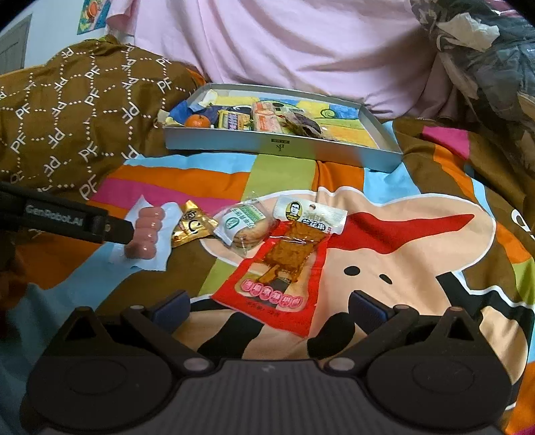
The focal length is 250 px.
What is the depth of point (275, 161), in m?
0.318
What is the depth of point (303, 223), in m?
0.267
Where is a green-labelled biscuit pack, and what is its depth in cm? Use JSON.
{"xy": [246, 223], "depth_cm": 24.7}
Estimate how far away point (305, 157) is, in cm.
33.0
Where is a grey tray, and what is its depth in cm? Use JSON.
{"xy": [278, 147], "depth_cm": 32.0}
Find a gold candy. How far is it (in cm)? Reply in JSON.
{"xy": [191, 224], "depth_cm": 25.8}
